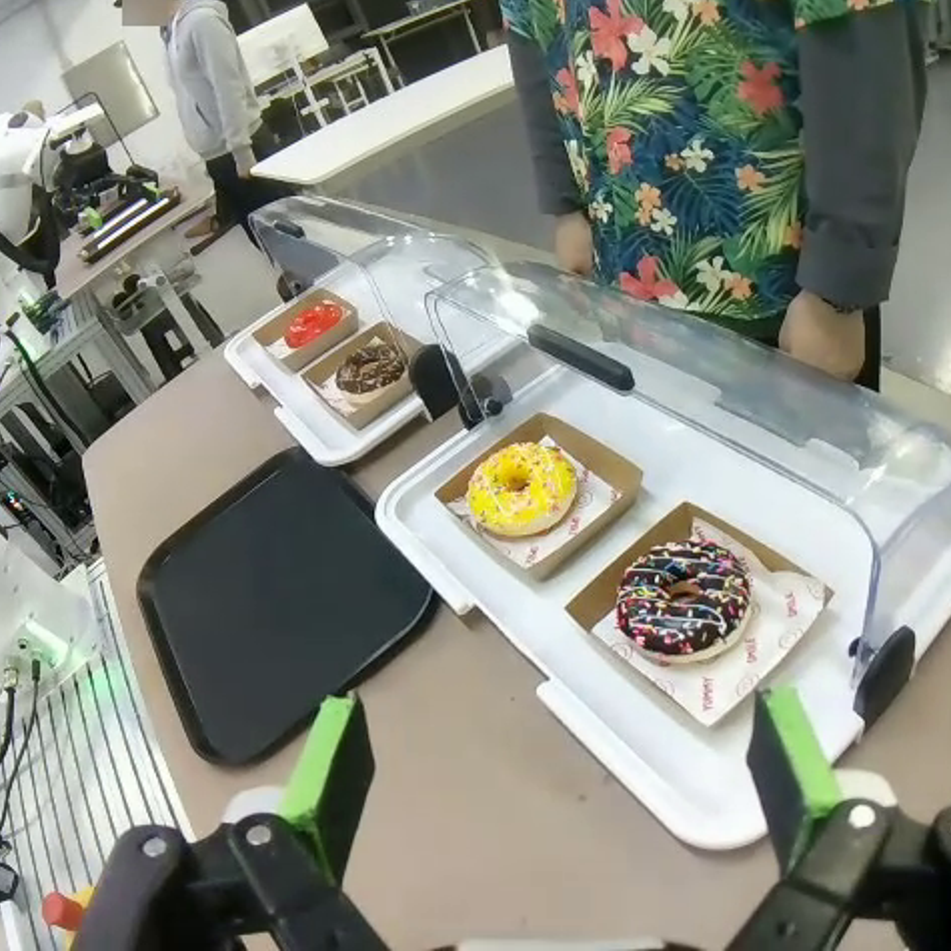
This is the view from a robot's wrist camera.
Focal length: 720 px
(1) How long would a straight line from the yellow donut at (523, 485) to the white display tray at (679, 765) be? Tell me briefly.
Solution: Going straight from the yellow donut at (523, 485) to the white display tray at (679, 765) covers 278mm.
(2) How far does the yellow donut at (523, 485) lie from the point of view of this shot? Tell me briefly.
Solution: The camera sees the yellow donut at (523, 485) at a depth of 617mm.
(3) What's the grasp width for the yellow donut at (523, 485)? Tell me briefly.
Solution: Width-wise, the yellow donut at (523, 485) comes in at 95mm.
